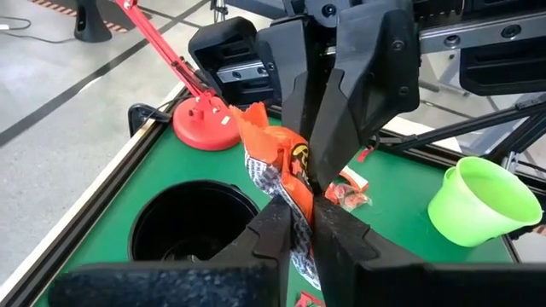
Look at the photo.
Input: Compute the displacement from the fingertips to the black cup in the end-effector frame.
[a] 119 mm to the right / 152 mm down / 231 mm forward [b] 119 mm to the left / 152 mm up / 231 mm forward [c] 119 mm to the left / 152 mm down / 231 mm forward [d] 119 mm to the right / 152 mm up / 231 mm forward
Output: [c]
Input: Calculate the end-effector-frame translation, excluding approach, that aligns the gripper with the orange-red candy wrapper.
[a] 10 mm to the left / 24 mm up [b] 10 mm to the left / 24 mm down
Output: [a]
